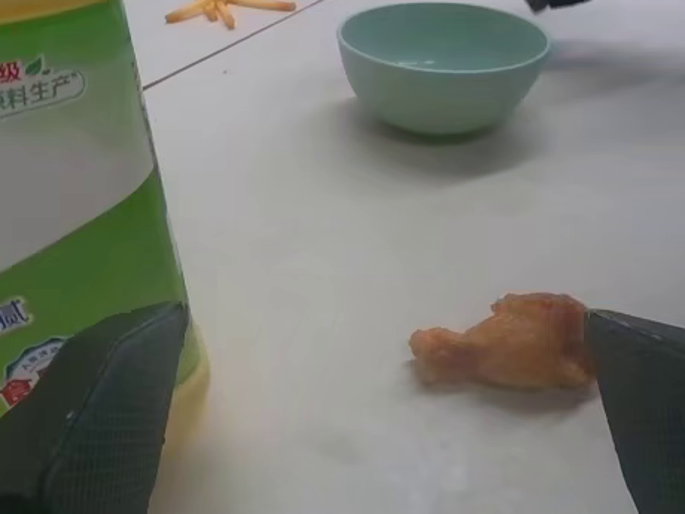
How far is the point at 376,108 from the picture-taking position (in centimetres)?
36.5

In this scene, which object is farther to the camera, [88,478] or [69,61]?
[69,61]

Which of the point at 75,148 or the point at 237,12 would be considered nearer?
the point at 75,148

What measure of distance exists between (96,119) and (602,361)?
10.4 centimetres

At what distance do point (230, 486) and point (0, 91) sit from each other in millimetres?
141

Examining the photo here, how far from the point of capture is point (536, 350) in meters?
0.211

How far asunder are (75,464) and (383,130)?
1.149 feet

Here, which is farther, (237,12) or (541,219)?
(237,12)

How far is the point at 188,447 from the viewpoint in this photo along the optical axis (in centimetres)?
20.5

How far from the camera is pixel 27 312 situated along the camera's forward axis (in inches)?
4.94

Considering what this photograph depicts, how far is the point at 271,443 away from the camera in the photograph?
20.8cm

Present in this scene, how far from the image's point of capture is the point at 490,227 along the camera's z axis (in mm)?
311

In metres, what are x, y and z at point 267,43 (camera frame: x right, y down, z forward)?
(-0.065, -0.185, 0.520)

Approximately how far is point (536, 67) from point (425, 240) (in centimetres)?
12.8

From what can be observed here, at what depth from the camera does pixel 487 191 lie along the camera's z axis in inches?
13.23

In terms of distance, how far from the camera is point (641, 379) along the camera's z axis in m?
0.081

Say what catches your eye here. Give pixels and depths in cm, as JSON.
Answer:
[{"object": "bottle", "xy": [3, 198], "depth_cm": 11.2}]

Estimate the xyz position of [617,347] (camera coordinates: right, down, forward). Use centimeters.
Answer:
(4.1, 1.4, 8.7)
